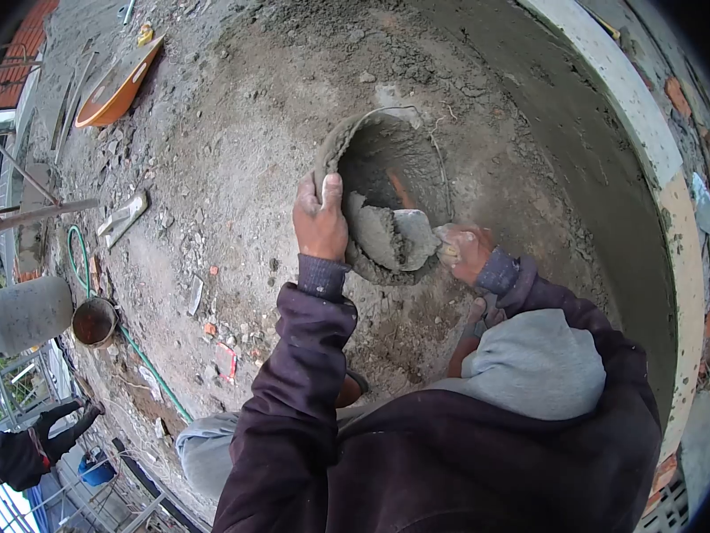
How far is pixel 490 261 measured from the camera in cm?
32.6

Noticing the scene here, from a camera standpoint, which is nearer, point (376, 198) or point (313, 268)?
point (313, 268)

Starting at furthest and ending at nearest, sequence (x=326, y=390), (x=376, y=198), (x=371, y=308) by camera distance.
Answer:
(x=371, y=308)
(x=376, y=198)
(x=326, y=390)

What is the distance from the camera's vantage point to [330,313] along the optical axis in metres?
0.279

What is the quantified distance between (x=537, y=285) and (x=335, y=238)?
26.7cm

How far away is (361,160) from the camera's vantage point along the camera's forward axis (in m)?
0.463

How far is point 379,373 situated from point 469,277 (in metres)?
0.357

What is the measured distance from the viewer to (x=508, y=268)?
1.041ft

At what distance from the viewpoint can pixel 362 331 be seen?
0.586 meters

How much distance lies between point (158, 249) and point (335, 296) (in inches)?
28.15

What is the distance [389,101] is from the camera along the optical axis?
0.499 meters

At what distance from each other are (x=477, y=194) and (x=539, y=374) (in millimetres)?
411

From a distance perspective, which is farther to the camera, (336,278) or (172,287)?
(172,287)

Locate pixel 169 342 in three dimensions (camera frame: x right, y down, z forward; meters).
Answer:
(-0.641, 0.251, 0.759)

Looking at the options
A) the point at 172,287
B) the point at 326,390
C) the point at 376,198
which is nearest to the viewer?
the point at 326,390

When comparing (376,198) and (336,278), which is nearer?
(336,278)

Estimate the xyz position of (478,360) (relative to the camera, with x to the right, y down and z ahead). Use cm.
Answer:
(13.5, 9.9, 26.2)

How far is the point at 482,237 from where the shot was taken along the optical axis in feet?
1.104

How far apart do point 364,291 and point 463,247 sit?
0.273 m

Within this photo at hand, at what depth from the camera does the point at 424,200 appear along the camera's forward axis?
18.46 inches

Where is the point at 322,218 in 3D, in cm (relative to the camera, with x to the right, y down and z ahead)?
(-3.4, -5.0, 28.1)

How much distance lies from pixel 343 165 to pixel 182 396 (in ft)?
3.252

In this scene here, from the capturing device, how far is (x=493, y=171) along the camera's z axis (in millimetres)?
486
